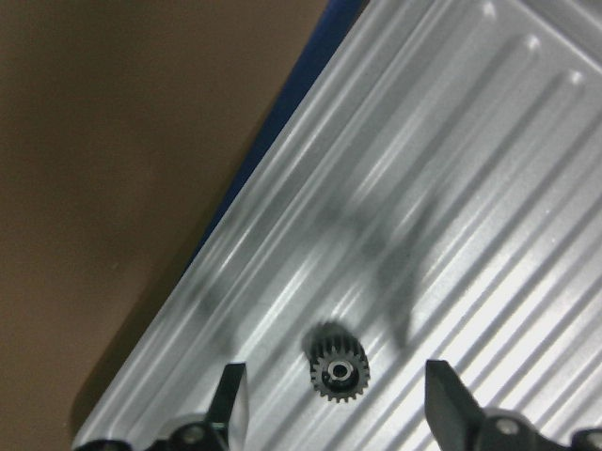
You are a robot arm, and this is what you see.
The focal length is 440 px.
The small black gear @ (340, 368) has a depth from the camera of 0.159 metres.
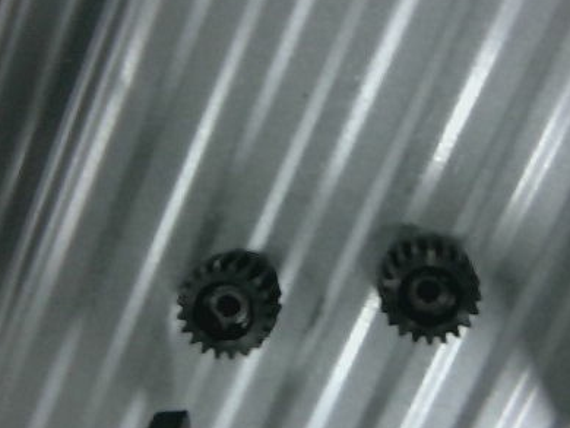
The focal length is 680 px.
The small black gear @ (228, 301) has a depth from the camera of 0.148 metres.
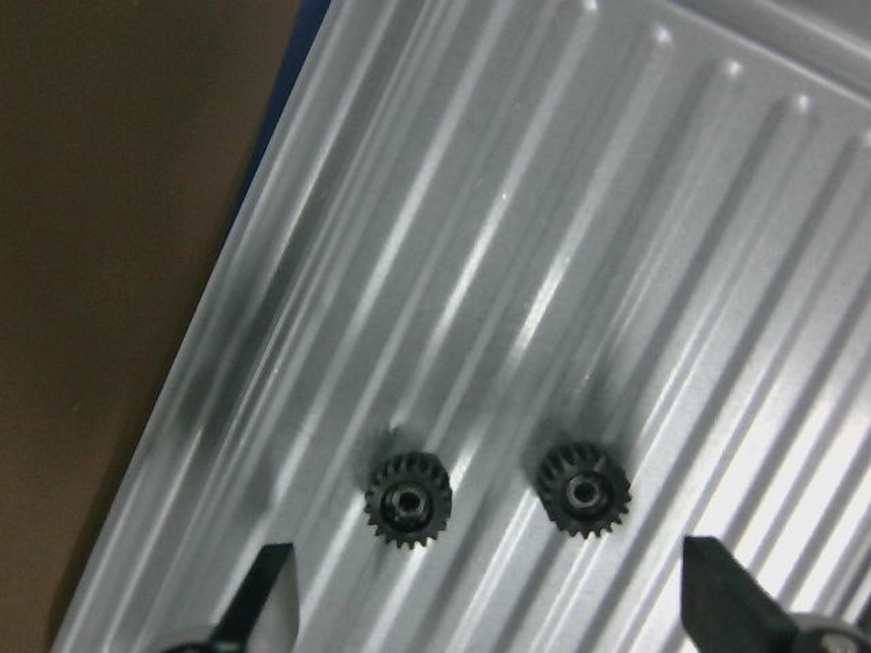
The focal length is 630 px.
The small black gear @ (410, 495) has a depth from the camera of 0.157 metres.
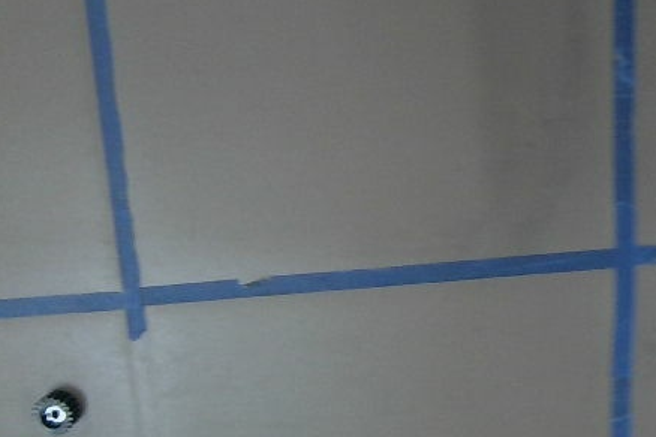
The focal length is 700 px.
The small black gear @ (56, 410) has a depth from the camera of 0.366 metres.
